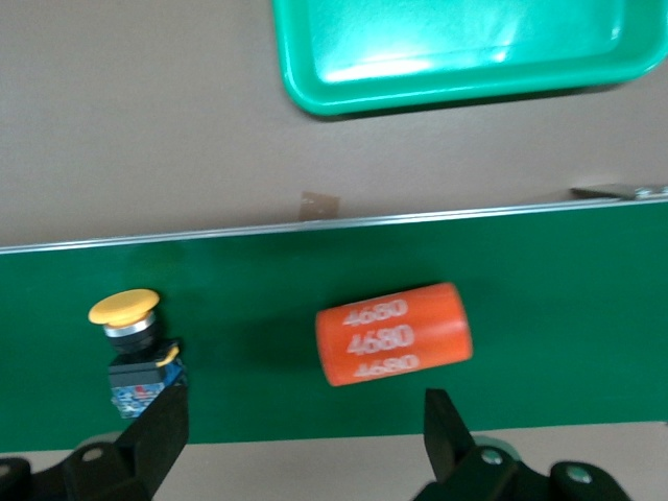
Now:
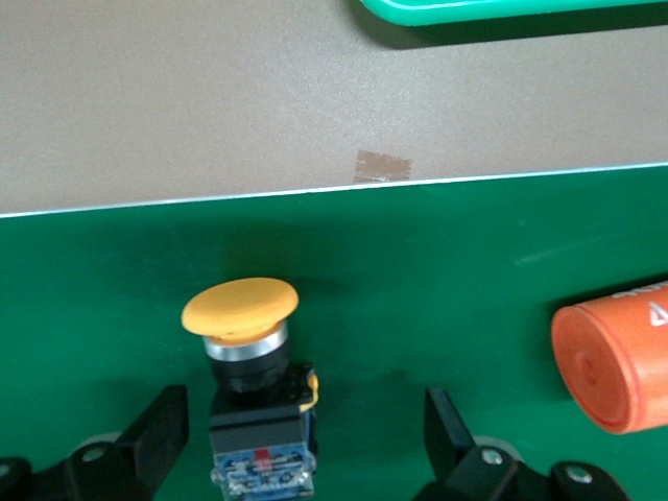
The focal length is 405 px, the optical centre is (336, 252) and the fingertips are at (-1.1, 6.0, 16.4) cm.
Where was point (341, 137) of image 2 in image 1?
[289, 182]
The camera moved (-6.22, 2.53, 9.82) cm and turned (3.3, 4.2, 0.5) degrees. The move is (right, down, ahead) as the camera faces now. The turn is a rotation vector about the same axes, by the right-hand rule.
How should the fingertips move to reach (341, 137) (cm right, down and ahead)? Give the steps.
In image 1: (289, 182)
Lens distortion: small
With the camera's turn undone = (289, 182) rotated by (-3.3, -4.2, -0.5) degrees = (259, 206)
Disparity in x = 259 − 341 = -82 px
Pixels from centre = 259 − 336 = -77 px
Depth = (focal length × move right − pixels from centre × move ahead) ÷ disparity = (405 × (-6.22) − (-77) × 9.82) ÷ (-82) = (-2519.1 − (-756.14)) ÷ (-82) = -1762.96 ÷ (-82) = 21.5 cm
Right of the camera = (x − centre x) × depth ÷ focal length = (341 − 336) × 21.5 ÷ 405 = 0.3 cm
Down from the camera = (y − centre y) × depth ÷ focal length = (137 − 252) × 21.5 ÷ 405 = -6.1 cm
From the fingertips = (right, down, depth) − fingertips = (0.3, -6.1, 21.5) − (-1.1, 6.0, 16.4) = (1.4, -12.1, 5.1) cm
Between the fingers? no
